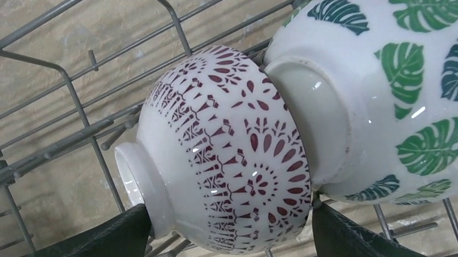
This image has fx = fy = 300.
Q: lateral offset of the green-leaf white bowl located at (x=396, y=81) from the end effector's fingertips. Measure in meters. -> right 0.055
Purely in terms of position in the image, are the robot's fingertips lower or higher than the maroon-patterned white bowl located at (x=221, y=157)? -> lower
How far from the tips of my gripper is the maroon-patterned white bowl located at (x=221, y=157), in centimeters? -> 4.7
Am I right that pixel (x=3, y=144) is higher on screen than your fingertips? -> yes
